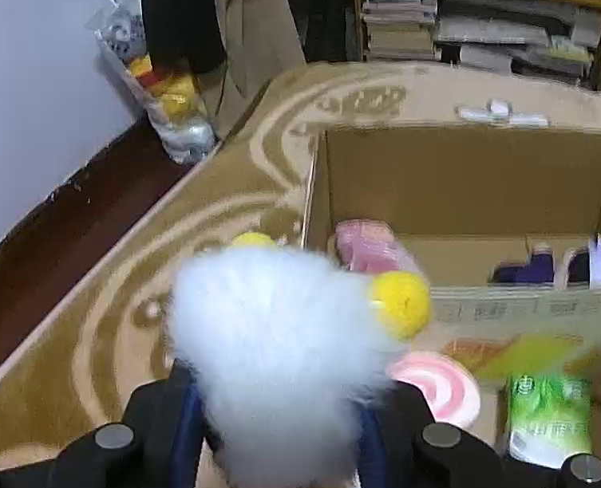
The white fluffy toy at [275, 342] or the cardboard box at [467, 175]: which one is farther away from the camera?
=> the cardboard box
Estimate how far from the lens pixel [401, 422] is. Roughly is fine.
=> 9 centimeters
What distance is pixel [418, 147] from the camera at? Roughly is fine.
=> 34 centimeters
